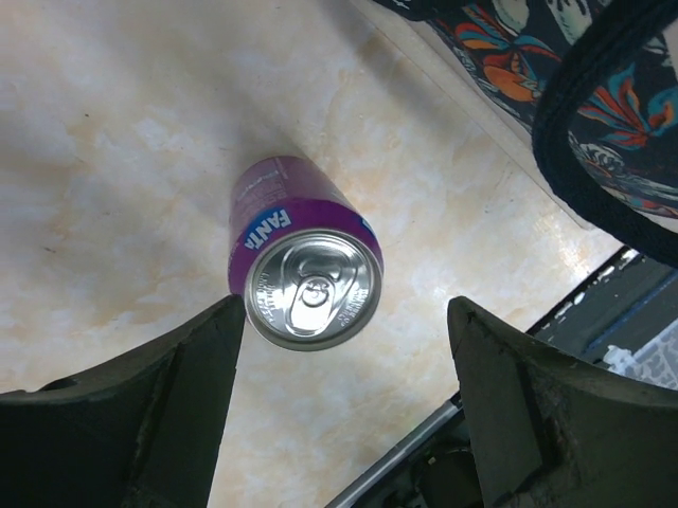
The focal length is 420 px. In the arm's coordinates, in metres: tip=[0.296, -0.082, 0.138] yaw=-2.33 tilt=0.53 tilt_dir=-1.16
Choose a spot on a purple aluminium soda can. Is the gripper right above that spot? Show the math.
Purple aluminium soda can: pixel (307, 261)
Spot straight below the gripper: (340, 292)
Gap right in the image ~ -0.012 m
Gap up in the image ~ 0.014 m
Image right, in the arm's axes = (cos(yaw), sin(yaw)) = (cos(-2.33), sin(-2.33)) = (-0.688, -0.725)
Image up, in the arm's axes = (-sin(yaw), cos(yaw)) = (0.725, -0.688)
Move = gap right * image right + gap up * image up = -0.012 * (-0.688, -0.725) + 0.014 * (0.725, -0.688) = (0.018, -0.001) m
New position = tip + move = (0.296, -0.082) + (0.018, -0.001) = (0.314, -0.083) m
Length of the move = sqrt(0.018**2 + (-0.001)**2) = 0.018 m
Lined up (within 0.02 m)? 0.018 < 0.02, so yes
